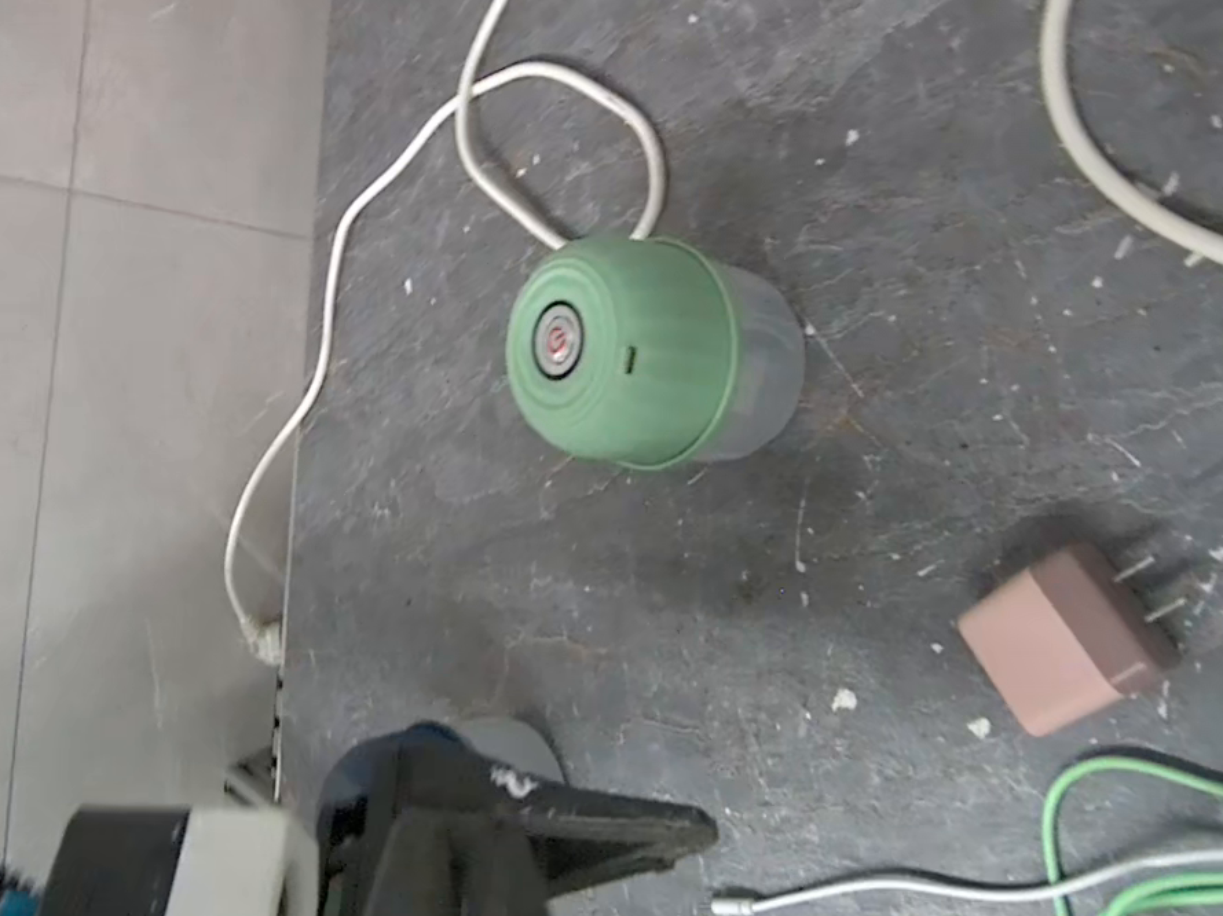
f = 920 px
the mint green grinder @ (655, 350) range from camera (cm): 33.4
